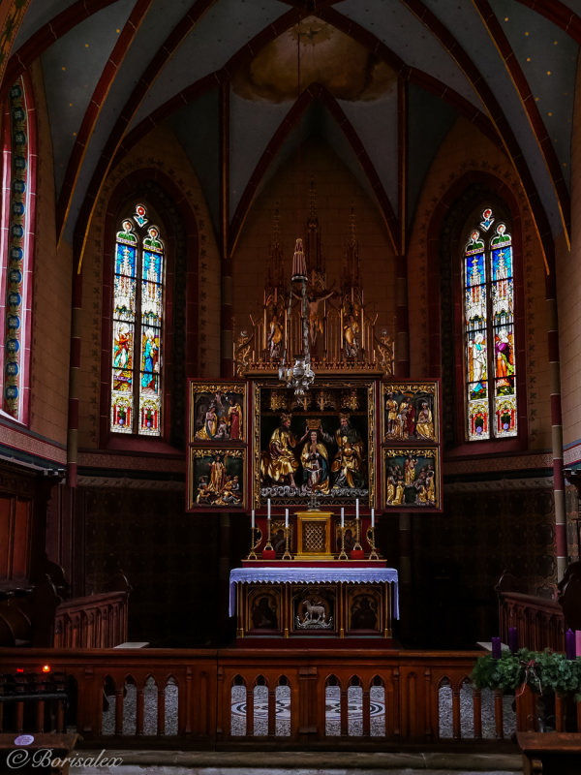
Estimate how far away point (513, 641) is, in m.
7.145
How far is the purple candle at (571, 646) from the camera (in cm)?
704.7
